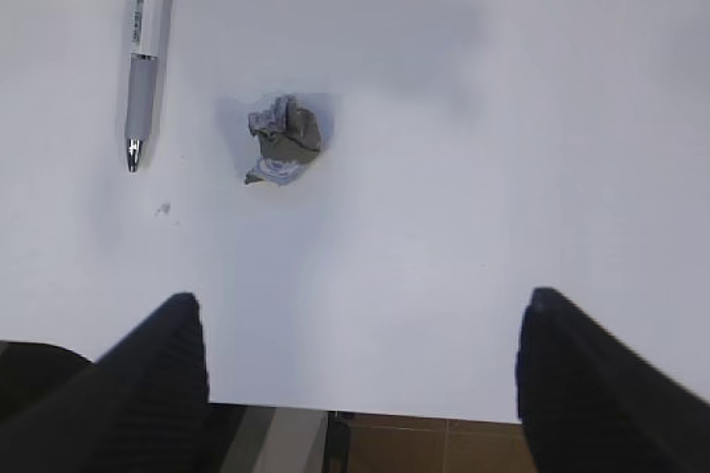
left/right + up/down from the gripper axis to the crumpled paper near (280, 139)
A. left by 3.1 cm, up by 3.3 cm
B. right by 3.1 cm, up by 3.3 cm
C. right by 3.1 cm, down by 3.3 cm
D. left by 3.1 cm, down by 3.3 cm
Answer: D.
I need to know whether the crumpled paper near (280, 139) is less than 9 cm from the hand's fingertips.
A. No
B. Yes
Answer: A.
